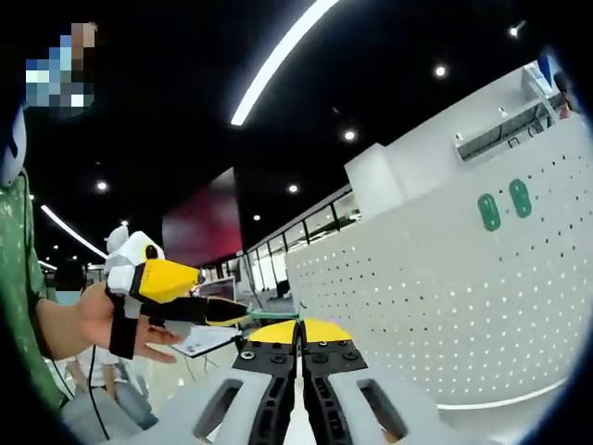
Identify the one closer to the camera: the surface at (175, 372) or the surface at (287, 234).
the surface at (175, 372)
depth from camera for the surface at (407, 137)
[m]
2.30 m
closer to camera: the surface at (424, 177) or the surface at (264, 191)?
the surface at (424, 177)
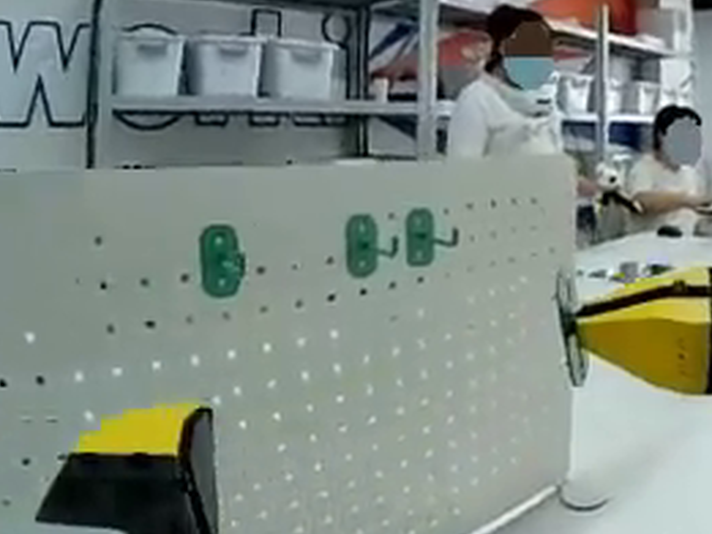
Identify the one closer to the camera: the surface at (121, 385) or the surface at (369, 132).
the surface at (121, 385)
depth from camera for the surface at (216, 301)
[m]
0.36 m
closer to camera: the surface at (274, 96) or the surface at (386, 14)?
the surface at (274, 96)
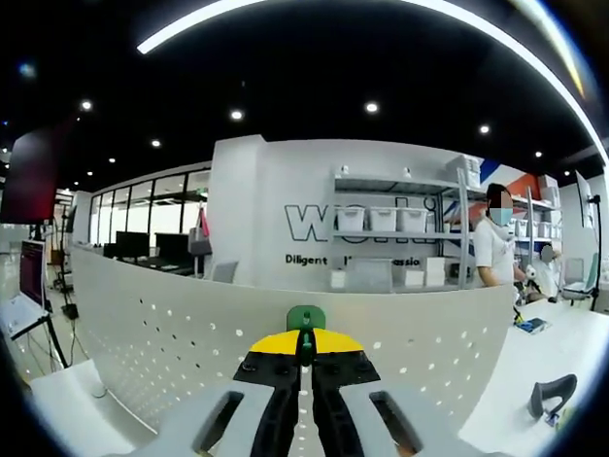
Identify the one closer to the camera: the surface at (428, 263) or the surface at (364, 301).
the surface at (364, 301)
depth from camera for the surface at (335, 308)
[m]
0.13 m
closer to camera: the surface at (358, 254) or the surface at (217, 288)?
the surface at (217, 288)
